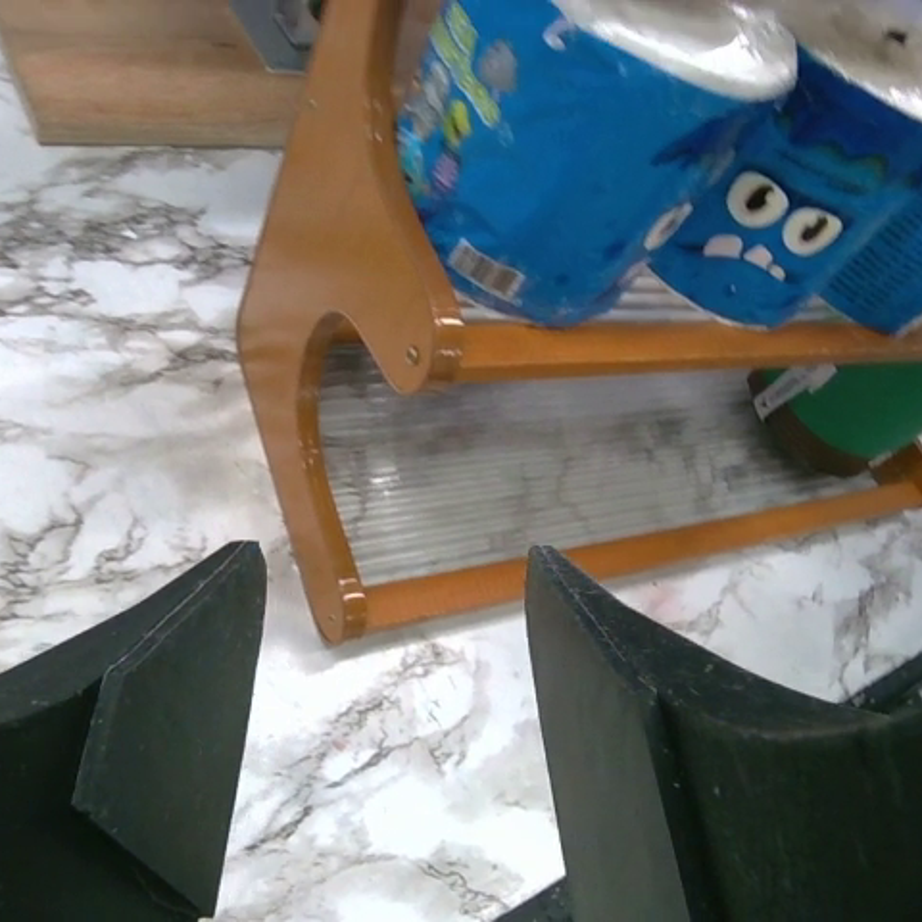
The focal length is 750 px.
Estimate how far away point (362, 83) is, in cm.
25.9
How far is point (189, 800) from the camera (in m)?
0.107
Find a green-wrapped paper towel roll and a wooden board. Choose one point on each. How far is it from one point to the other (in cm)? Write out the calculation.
Green-wrapped paper towel roll: at (838, 417), depth ≈ 49.5 cm
Wooden board: at (112, 72), depth ≈ 48.2 cm
Gap in the image plane ≈ 52.6 cm
Depth gap = 49.5 − 48.2 = 1.3 cm
Straight-line distance = √(gap in the image plane² + depth gap²) = √(52.6² + 1.3²) = 52.6 cm
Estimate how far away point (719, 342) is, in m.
0.315
